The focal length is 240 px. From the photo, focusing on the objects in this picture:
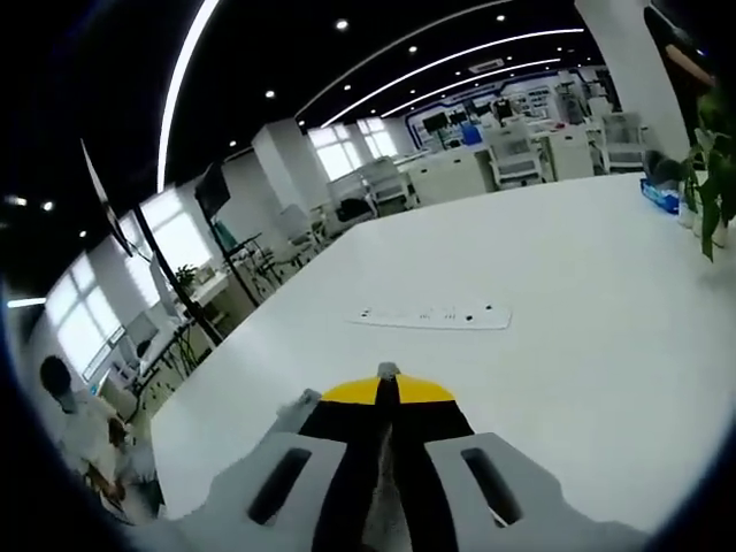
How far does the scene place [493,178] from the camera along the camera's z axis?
243.5 cm

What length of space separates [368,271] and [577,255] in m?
0.483

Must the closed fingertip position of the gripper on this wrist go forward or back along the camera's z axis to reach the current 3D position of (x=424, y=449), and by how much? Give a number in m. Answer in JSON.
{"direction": "back", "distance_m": 0.074}

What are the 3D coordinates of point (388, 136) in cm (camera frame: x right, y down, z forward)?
(16.8, -352.5, 585.2)

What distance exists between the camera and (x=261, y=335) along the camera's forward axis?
56.8cm

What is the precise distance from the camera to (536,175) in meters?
1.877

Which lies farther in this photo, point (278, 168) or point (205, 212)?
point (278, 168)

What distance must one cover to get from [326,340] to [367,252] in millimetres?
378

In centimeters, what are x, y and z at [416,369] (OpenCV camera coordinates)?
(4.5, 13.2, 29.6)

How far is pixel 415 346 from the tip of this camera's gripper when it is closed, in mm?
218

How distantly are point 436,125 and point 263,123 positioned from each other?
3.780 m

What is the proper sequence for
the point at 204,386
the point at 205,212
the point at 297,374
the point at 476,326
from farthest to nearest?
the point at 205,212 > the point at 204,386 > the point at 297,374 > the point at 476,326

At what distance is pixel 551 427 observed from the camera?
0.489 ft

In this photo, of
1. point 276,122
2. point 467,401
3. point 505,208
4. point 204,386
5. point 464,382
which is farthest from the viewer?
point 276,122

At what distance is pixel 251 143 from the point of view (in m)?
4.033

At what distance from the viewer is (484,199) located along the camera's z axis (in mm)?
739

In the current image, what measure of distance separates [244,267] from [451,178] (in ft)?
7.476

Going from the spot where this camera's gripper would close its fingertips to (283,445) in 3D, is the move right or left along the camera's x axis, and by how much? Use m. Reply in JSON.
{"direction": "left", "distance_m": 0.038}

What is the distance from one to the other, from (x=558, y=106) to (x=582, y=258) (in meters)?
3.119

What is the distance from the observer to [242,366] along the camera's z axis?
1.537 ft

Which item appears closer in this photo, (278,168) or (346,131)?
(278,168)

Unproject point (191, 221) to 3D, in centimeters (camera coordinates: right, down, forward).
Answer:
(-376.4, -92.6, 367.8)

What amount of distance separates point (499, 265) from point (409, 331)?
0.672ft

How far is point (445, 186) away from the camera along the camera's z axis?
2.479 m

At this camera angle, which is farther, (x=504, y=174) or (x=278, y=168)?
(x=278, y=168)

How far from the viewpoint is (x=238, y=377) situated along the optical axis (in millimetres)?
432

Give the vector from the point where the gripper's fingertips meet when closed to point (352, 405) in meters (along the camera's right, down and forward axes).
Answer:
(-0.022, -0.005, -0.048)
